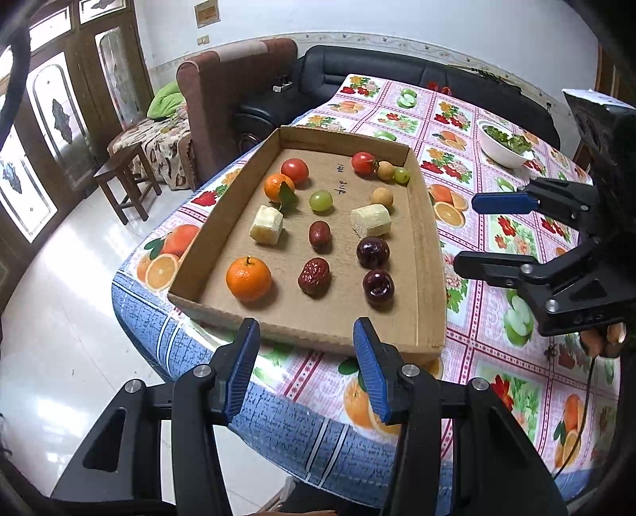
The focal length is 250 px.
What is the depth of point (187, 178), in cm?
149.0
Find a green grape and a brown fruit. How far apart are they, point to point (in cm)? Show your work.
Green grape: pixel (321, 199), depth ≈ 25.2 cm
Brown fruit: pixel (314, 278), depth ≈ 19.5 cm
Offset across the image ≈ 7.9 cm
Depth offset = 25.2 − 19.5 = 5.7 cm
Straight-line distance = √(offset across the image² + depth offset²) = √(7.9² + 5.7²) = 9.7 cm
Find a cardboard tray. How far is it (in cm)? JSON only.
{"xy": [412, 323], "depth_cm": 18.9}
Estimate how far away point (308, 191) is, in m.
0.289
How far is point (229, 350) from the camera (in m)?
0.088
